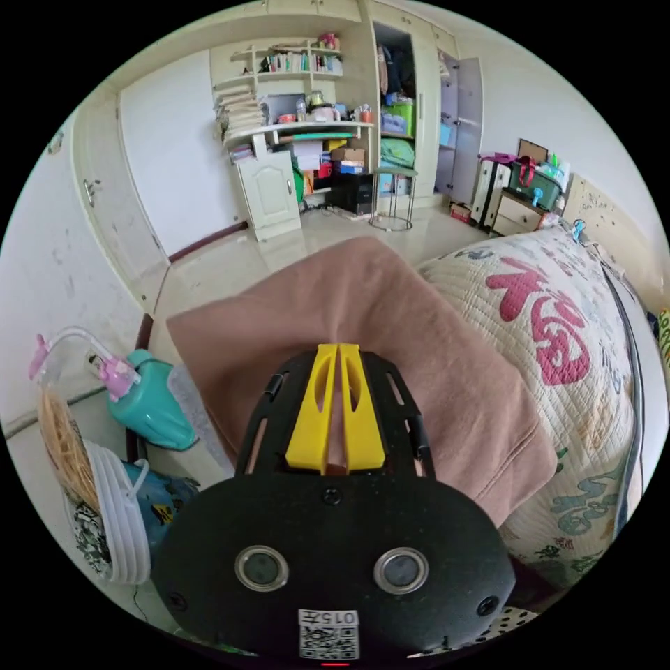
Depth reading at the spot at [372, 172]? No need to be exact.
1.7 metres.
